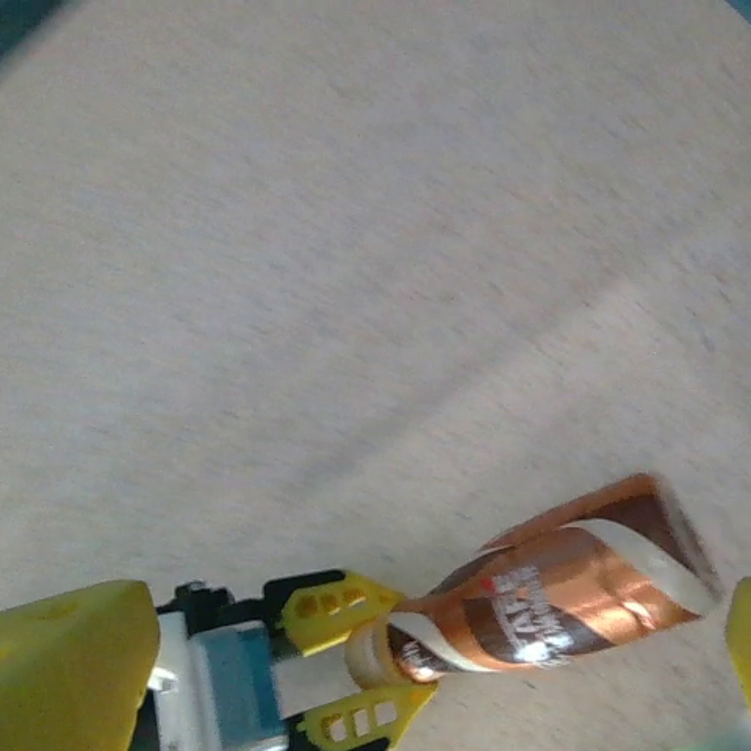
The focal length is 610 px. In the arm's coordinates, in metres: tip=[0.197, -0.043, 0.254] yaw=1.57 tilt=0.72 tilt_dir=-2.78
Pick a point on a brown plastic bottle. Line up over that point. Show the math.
Brown plastic bottle: at (607, 570)
Going straight down, the gripper lands at: (556, 549)
Gap right in the image ≈ 0.019 m
Gap up in the image ≈ -0.007 m
Image right, in the arm's axes = (cos(yaw), sin(yaw)) = (cos(1.57), sin(1.57)) = (0.001, 1.000)
Image up, in the arm's axes = (-sin(yaw), cos(yaw)) = (-1.000, 0.001)
Move = gap right × image right + gap up × image up = 0.019 × (0.001, 1.000) + (-0.007) × (-1.000, 0.001) = (0.007, 0.019) m
New position = tip + move = (0.197, -0.043) + (0.007, 0.019) = (0.204, -0.024) m
Distance to move = √(0.007² + 0.019²) = 0.02025 m
Lined up before the move (within 0.02 m)? 0.02025 ≥ 0.02, so no
